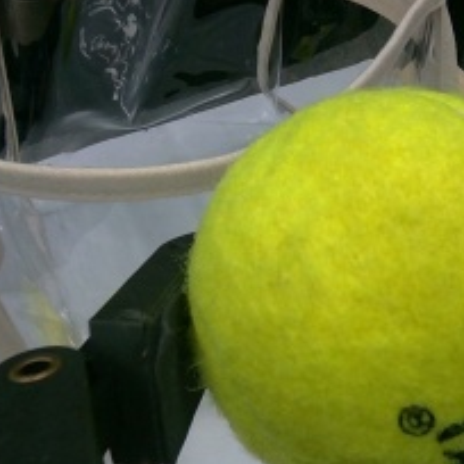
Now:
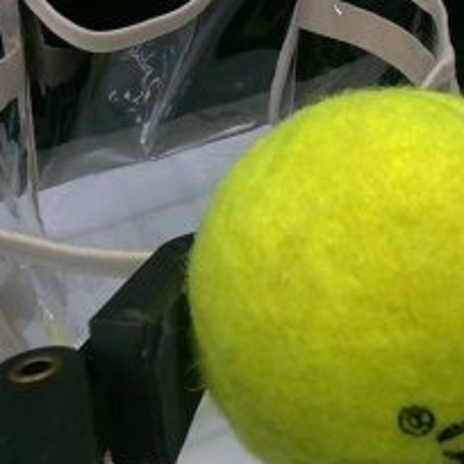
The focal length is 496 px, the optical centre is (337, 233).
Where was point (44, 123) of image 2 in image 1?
[19, 90]
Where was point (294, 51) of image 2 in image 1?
[280, 6]
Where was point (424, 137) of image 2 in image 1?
moved
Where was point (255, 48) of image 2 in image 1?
[239, 4]
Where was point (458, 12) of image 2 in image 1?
out of view
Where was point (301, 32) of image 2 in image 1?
out of view
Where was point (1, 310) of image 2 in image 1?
out of view
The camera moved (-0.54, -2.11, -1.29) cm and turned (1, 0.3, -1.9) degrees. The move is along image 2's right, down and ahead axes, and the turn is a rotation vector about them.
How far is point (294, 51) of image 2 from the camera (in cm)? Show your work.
Match in image 1: (280, 6)
Lens distortion: small
Corrected for the turn = (280, 6) rotated by (-1, -0.3, 1.9) degrees = (285, 14)
Shift in y = 14 - 51 = -37 px
Pixels from centre = 14 - 233 = -219 px
Depth = (focal length * move down - pixels from centre * move ahead) / shift = (496 * (-2.11) - (-219) * (-1.29)) / (-37) = (-1046.56 - 282.51) / (-37) = -1329.07 / (-37) = 35.9 cm
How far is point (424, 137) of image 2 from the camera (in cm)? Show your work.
Match in image 1: it moved, so can't triangulate
Depth ~ 6.4 cm
